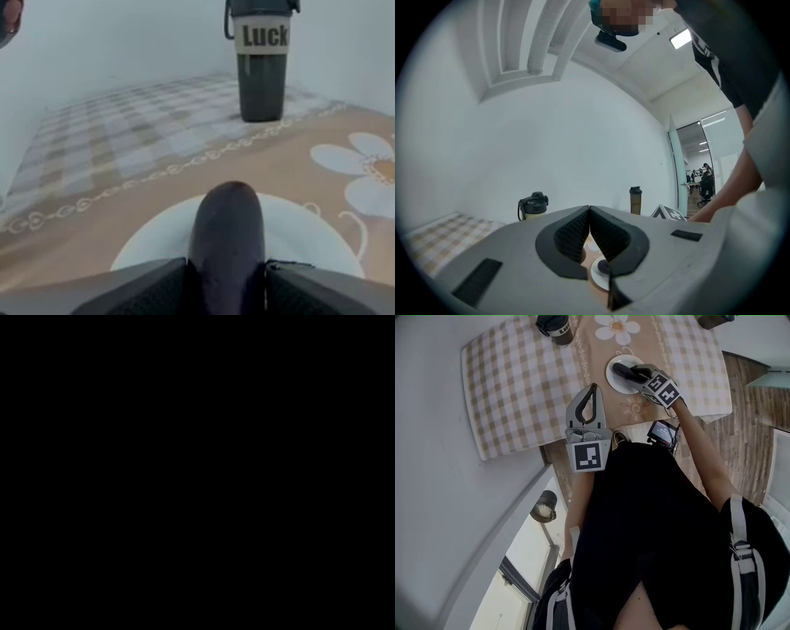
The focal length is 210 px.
the white plate at <300, 235> distance from viewpoint: 5.3 in
the bottle at <261, 61> distance from viewpoint: 10.7 in
point <90, 31> distance from viewpoint: 22.7 in
point <231, 287> distance from viewpoint: 3.6 in
point <171, 245> distance from viewpoint: 5.7 in
point <62, 26> distance from viewpoint: 21.0 in
depth at point <55, 217>: 7.8 in
measured depth of point <149, 84>: 27.7 in
